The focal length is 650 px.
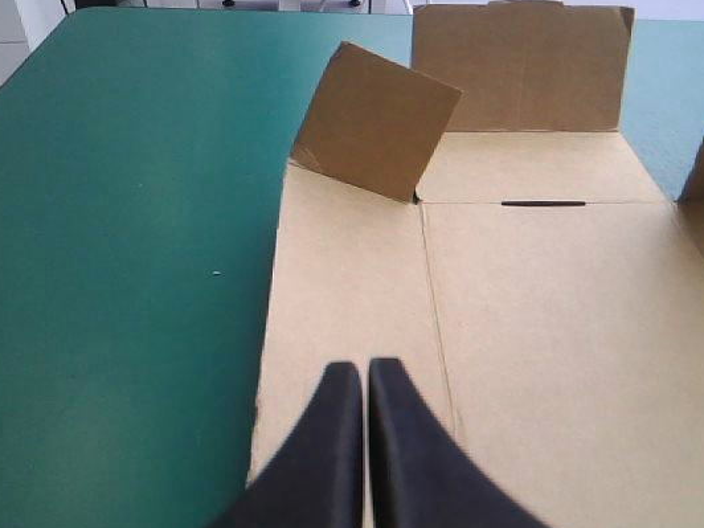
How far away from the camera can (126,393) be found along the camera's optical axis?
0.334m

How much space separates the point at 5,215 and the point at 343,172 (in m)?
0.225

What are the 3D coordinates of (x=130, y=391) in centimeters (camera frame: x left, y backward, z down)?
(11.1, -33.5, 6.4)

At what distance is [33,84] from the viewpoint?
22.66 inches

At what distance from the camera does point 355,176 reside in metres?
0.431

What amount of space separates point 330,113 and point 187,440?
20.7cm

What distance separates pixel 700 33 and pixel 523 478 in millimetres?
585

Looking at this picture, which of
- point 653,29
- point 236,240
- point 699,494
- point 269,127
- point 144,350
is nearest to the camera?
point 699,494

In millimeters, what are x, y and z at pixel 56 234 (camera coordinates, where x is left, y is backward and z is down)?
(189, -424, -19)

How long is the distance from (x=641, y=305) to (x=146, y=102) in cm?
41.6

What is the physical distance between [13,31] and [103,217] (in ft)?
4.040

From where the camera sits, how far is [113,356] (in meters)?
0.351

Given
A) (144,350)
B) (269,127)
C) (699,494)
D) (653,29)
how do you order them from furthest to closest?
(653,29) → (269,127) → (144,350) → (699,494)

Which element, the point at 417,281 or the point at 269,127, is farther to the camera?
the point at 269,127

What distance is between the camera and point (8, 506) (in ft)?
0.952

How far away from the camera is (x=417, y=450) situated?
86 millimetres

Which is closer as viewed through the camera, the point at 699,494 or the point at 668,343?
the point at 699,494

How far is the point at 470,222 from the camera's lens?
1.437ft

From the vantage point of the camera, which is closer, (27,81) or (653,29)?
(27,81)

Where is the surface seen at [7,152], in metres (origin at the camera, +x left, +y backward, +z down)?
(0.258, -0.493, -0.084)

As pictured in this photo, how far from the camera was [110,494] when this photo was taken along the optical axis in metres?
0.295

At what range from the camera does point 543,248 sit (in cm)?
42.1

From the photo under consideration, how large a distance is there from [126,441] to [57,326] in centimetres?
9.1
